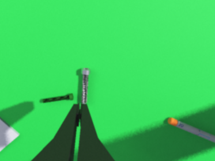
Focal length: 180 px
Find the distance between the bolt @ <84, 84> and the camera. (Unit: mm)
The bolt @ <84, 84> sits about 228 mm away.
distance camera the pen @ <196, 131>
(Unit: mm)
It's about 268 mm away.
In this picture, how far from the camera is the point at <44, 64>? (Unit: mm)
Depth: 223 mm.
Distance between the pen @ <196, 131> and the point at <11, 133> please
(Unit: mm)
Close to 262 mm.
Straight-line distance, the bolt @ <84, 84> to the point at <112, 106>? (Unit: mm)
roughly 54 mm
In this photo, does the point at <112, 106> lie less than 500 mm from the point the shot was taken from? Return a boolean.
true
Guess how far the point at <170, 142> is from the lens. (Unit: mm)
That's 281 mm.
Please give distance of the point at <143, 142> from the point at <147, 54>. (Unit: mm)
Around 133 mm.
